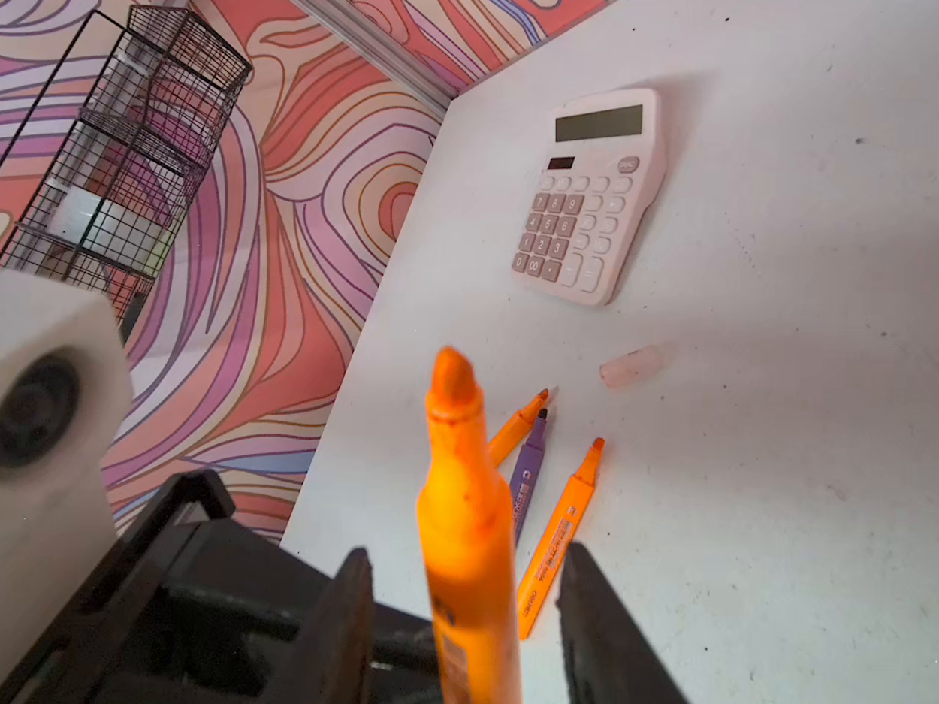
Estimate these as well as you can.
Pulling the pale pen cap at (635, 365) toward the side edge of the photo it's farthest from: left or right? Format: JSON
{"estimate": "left"}
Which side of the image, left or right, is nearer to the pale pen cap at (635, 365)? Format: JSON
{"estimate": "right"}
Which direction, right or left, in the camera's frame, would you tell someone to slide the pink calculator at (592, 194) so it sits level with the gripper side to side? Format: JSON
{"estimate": "left"}
